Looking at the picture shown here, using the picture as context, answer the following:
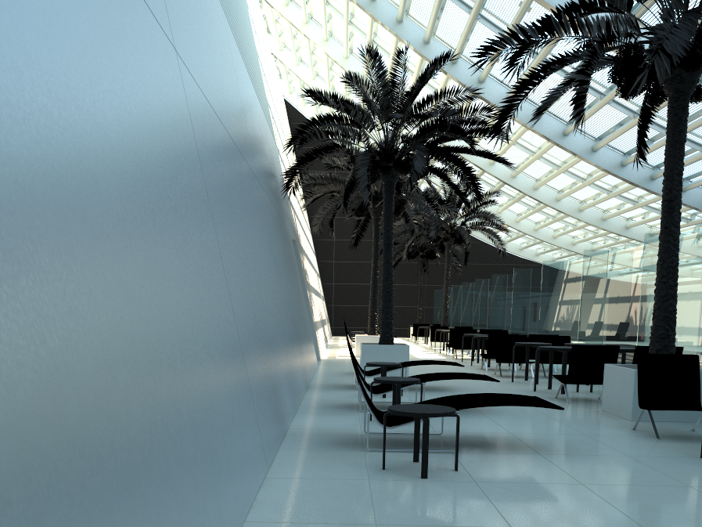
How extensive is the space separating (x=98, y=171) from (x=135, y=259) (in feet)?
1.33

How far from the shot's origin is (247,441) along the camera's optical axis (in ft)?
15.3

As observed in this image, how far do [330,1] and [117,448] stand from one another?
2444 cm

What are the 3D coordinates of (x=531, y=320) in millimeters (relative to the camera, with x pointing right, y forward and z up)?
(5119, 19622, -1631)

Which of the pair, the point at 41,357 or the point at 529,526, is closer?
the point at 41,357

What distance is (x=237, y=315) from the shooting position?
5.53 m

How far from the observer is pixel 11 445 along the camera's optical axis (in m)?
1.55

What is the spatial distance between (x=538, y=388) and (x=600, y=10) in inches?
236

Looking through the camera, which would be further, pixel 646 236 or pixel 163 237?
pixel 646 236

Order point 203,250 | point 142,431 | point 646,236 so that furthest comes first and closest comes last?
point 646,236 > point 203,250 > point 142,431

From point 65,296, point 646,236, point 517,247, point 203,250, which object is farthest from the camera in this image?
point 517,247

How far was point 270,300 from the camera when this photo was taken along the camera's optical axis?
843 centimetres

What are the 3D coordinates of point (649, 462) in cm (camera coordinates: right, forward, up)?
(267, 594, -176)

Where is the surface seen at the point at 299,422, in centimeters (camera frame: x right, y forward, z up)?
(-60, 776, -183)

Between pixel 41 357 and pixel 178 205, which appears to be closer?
pixel 41 357

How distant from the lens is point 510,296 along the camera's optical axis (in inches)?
874

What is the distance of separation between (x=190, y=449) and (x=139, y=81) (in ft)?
6.76

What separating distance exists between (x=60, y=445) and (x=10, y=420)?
0.83ft

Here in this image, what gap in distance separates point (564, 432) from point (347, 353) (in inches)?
584

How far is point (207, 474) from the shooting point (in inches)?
131

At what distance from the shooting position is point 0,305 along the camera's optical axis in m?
1.70

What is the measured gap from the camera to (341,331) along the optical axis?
39.2m

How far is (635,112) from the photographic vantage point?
1810 cm
